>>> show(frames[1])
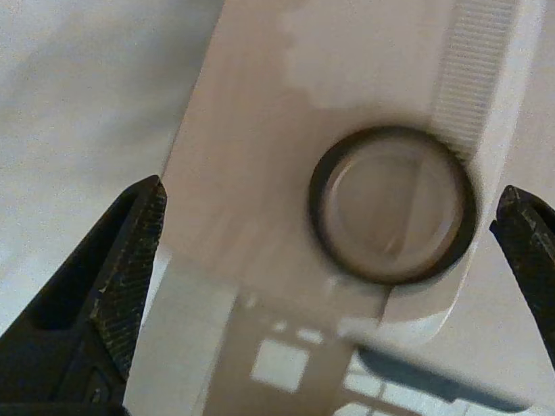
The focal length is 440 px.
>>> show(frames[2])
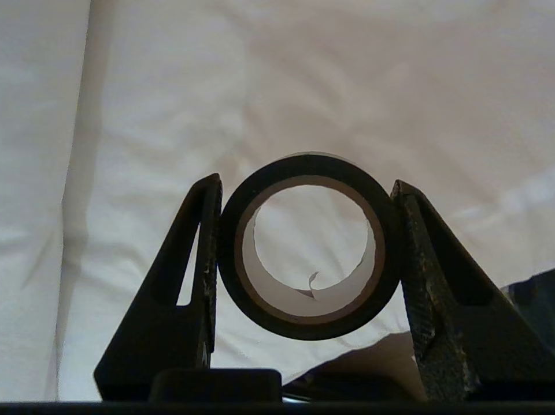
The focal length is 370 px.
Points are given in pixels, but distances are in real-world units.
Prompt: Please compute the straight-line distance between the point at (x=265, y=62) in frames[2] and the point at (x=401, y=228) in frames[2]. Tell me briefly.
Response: 6.2 inches

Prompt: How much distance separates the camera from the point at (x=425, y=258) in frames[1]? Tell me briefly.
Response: 6.0 inches from the camera.

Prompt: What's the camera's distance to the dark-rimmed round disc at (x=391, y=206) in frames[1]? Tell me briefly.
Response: 6.1 inches.

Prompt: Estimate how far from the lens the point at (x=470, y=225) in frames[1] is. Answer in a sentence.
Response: The depth is 5.9 inches.

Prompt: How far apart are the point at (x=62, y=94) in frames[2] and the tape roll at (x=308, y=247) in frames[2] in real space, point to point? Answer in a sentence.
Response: The distance is about 6.6 inches.

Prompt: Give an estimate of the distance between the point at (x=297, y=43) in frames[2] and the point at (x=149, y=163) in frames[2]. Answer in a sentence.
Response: That's roughly 4.6 inches.

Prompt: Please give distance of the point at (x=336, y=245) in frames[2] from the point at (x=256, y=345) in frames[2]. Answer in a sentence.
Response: I get 3.5 inches.

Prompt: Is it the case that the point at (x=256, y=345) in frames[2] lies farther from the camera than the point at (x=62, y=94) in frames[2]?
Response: yes

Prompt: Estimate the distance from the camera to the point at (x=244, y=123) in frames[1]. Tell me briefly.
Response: Around 6.3 inches.

